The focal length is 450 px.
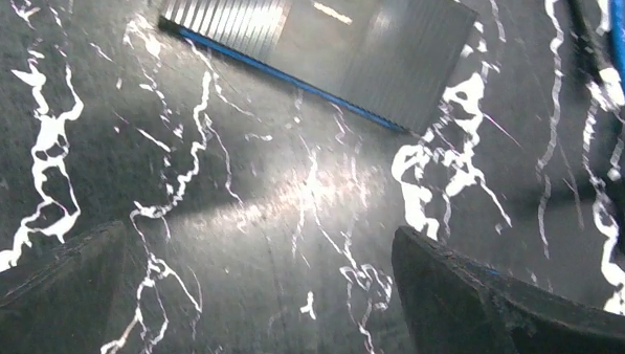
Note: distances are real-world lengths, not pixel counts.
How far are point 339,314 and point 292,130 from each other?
0.370 feet

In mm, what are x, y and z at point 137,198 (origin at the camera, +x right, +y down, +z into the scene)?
(-88, 11, 220)

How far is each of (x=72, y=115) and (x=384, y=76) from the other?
14.9 cm

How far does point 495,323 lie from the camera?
89mm

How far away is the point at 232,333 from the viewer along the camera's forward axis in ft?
0.819

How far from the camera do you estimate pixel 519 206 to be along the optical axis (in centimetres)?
29.3

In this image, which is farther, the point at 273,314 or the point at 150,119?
the point at 273,314

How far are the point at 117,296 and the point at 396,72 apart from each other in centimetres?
18.0

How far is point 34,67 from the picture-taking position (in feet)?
0.637

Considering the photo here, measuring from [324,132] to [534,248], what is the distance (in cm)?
16.3

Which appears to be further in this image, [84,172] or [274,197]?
[274,197]

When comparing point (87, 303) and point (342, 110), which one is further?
point (342, 110)

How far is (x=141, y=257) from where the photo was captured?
226mm

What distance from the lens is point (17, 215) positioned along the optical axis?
20.3cm

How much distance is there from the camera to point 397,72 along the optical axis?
22.2 centimetres

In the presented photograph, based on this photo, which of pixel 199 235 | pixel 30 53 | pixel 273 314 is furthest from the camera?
pixel 273 314

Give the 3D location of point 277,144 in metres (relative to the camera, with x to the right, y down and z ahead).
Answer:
(-0.019, -0.017, 0.237)

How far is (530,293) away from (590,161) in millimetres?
249

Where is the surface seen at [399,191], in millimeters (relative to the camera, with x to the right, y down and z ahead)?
(49, 8, 265)

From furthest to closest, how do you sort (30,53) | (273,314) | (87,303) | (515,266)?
(515,266) → (273,314) → (30,53) → (87,303)

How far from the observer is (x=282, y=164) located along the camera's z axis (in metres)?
0.240

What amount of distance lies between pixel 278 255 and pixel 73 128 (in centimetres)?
12.4

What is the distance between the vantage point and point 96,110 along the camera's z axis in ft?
0.676
